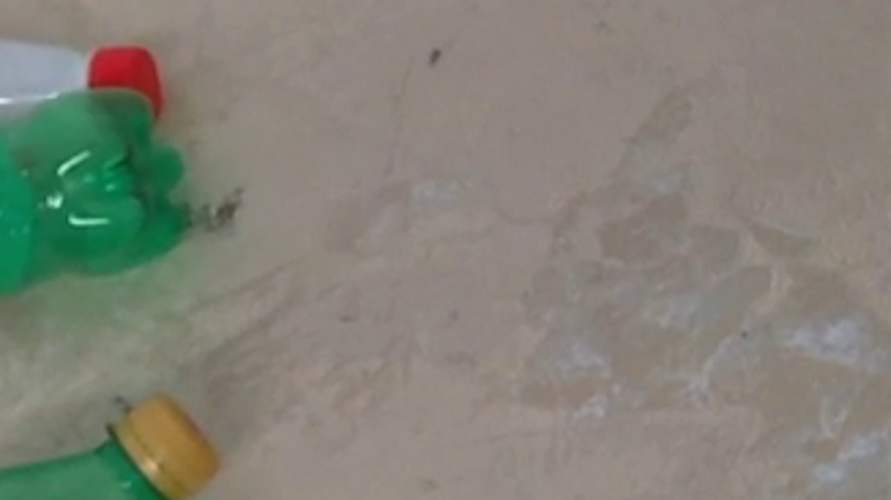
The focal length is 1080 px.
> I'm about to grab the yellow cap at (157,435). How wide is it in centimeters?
Roughly 1.8 cm.
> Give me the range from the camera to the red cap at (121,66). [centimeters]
38.9 cm or so.
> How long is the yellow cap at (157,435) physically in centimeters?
About 2.8 cm.
